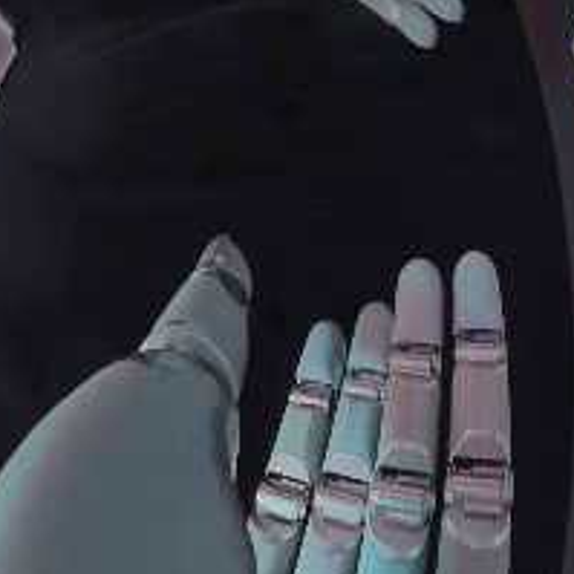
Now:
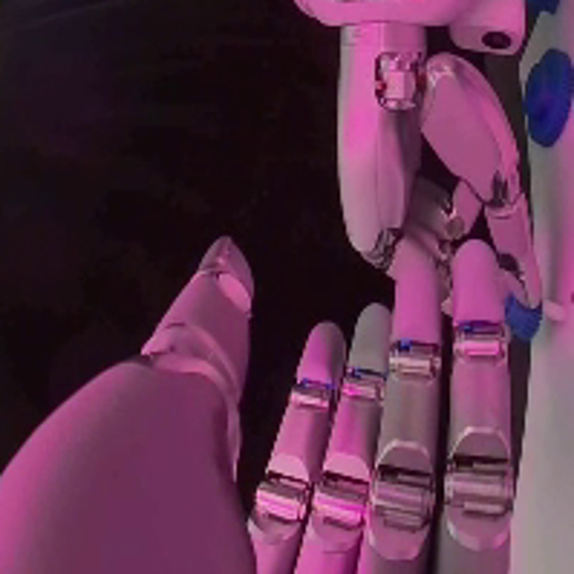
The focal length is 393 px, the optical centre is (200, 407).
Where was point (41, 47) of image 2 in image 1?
[65, 98]
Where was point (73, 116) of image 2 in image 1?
[106, 163]
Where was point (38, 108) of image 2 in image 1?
[70, 159]
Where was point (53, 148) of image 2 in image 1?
[89, 197]
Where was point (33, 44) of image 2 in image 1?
[56, 96]
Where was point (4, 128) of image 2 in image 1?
[37, 184]
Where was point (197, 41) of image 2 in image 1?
[222, 67]
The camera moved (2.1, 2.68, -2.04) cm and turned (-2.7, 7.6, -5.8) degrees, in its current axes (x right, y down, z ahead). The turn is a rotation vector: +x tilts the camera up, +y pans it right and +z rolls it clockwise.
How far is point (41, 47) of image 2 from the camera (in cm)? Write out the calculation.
Match in image 1: (65, 98)
Lens distortion: too large to triangulate
Estimated depth ≈ 93.7 cm
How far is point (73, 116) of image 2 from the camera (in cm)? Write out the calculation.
Match in image 1: (106, 163)
Lens distortion: too large to triangulate
Estimated depth ≈ 85.5 cm
